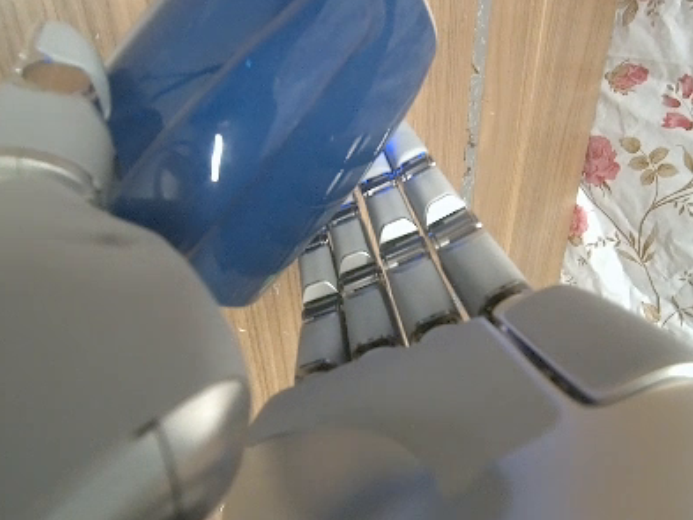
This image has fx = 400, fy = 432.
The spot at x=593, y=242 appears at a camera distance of 552 mm.
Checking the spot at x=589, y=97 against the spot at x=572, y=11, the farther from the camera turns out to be the spot at x=589, y=97.
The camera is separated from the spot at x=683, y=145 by 428 mm.
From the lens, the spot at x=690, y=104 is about 413 mm away.
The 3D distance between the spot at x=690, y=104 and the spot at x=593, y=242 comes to 193 mm.
